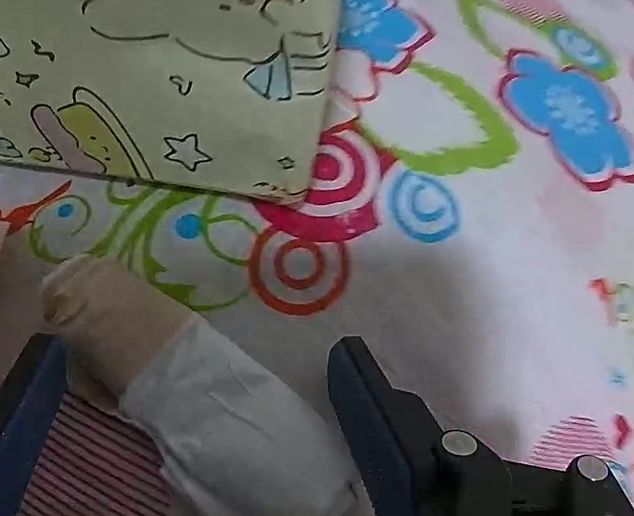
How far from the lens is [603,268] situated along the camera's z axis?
0.158m

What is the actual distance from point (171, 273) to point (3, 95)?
0.237ft

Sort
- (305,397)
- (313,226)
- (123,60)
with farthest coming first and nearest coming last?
(313,226) → (305,397) → (123,60)

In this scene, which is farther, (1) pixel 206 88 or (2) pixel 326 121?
(2) pixel 326 121

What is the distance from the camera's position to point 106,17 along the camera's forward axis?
0.091 meters

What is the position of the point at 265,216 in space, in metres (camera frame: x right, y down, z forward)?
(-0.016, -0.013, 0.152)

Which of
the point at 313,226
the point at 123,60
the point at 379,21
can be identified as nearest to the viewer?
the point at 123,60

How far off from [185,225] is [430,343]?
8.2 centimetres

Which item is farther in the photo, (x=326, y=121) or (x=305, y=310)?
(x=326, y=121)

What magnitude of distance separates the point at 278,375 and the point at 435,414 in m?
0.045

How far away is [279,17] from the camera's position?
92 millimetres

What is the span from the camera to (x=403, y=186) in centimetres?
16.4

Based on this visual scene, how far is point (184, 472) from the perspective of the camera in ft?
0.351

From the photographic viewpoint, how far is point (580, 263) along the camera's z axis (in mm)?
157

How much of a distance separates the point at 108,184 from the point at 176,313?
0.193 ft

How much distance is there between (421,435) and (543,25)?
0.244 meters

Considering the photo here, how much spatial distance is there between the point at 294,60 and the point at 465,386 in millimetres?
97

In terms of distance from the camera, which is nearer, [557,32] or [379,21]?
[379,21]

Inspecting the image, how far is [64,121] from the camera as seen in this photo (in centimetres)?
12.2

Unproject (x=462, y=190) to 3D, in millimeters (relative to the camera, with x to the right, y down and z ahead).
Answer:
(52, -22, 166)

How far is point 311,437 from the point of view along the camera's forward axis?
0.367 feet

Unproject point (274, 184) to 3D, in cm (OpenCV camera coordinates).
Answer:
(-1.2, -2.1, 13.9)

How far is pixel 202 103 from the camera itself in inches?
4.47
